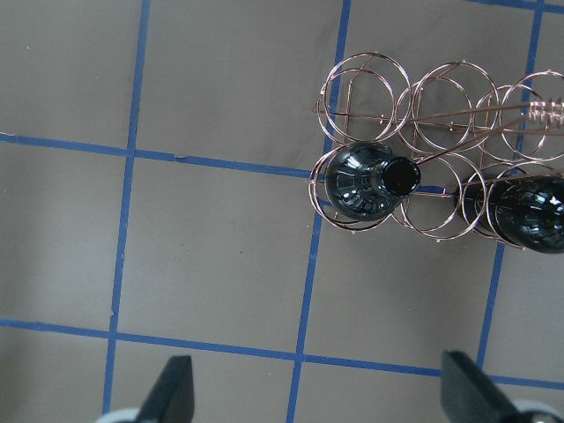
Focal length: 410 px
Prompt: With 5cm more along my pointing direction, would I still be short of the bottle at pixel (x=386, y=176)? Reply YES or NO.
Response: YES.

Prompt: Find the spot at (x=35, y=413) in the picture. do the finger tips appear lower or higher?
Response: Higher.

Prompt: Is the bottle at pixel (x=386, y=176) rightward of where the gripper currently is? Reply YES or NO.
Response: YES.

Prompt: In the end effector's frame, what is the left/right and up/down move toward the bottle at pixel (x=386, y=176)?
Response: Right: 5.3cm, then up: 7.1cm.

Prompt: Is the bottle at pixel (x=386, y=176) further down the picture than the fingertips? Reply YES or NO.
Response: NO.

